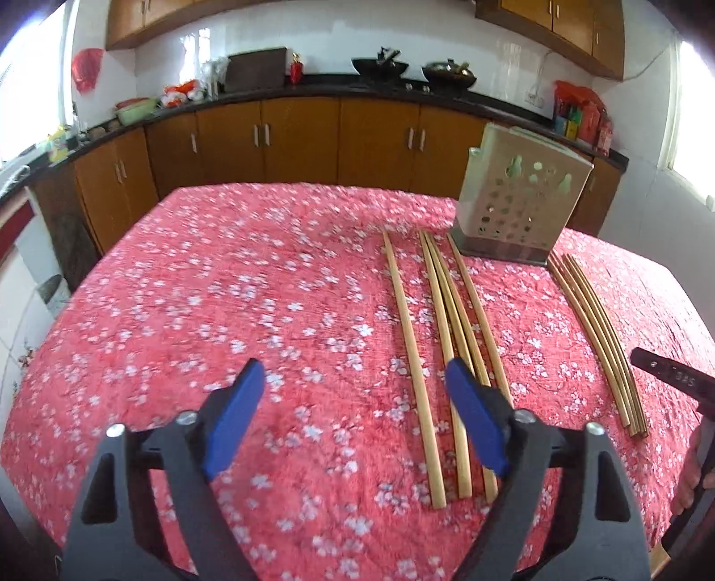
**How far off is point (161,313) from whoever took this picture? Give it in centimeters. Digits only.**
18.8

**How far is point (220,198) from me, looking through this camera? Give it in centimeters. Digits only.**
34.4

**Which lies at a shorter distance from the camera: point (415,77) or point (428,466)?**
point (428,466)

